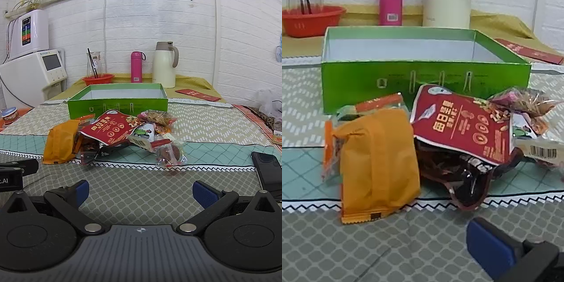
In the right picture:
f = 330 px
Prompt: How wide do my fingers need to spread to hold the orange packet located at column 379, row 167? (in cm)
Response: Looks like 6.3 centimeters.

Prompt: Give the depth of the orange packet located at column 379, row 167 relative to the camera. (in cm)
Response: It's 25.3 centimeters away.

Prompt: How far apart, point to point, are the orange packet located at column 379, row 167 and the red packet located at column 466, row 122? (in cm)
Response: Around 11.2 centimeters, point to point.

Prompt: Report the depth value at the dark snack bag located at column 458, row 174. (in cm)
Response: 28.3 centimeters from the camera.

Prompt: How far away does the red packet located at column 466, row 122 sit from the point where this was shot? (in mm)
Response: Somewhere near 315 millimeters.

